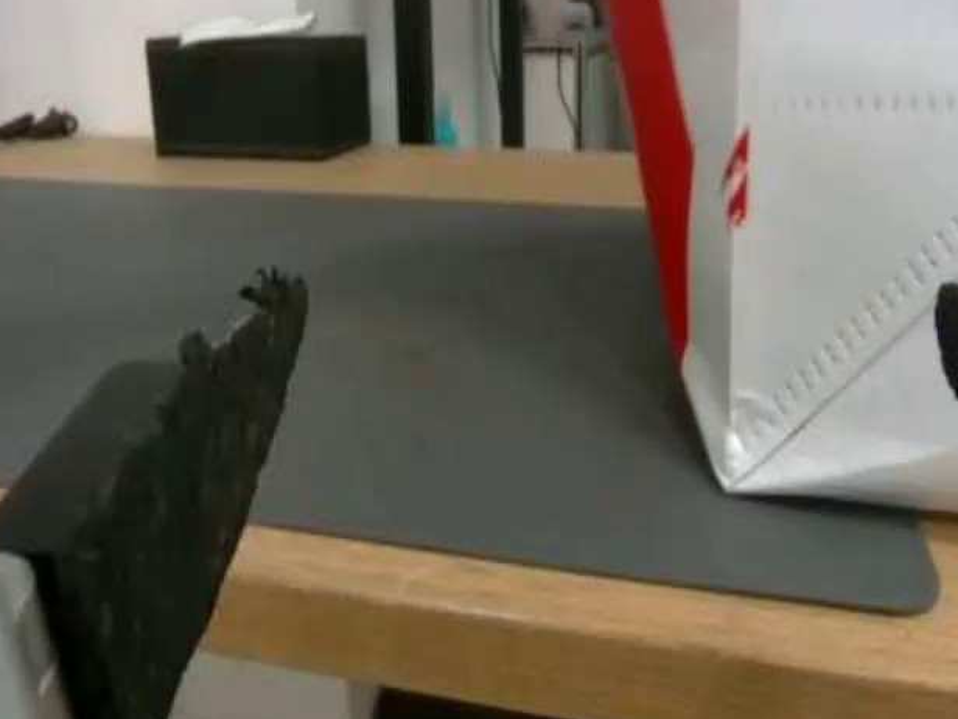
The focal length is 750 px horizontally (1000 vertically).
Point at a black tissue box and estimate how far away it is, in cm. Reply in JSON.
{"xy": [241, 97], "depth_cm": 78.7}
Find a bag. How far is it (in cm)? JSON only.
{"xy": [957, 3], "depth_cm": 22.2}
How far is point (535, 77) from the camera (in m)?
1.893
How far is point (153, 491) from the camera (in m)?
0.085
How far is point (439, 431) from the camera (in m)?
0.313
